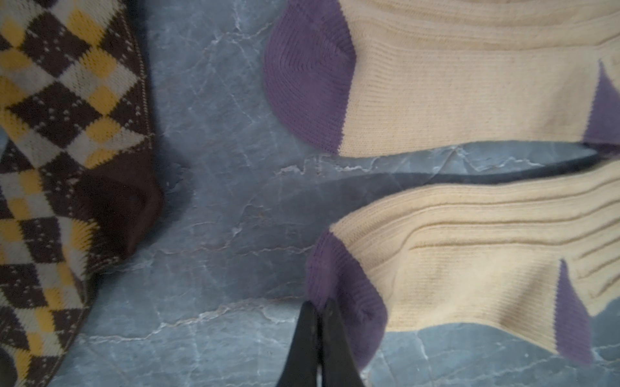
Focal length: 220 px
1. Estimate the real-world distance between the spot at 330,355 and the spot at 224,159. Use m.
0.094 metres
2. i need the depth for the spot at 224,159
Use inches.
4.5 inches
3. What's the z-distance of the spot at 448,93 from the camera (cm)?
10.4 centimetres
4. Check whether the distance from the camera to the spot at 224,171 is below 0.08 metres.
No
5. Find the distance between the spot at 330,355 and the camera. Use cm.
6.4 centimetres
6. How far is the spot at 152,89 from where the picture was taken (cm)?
11.0 centimetres
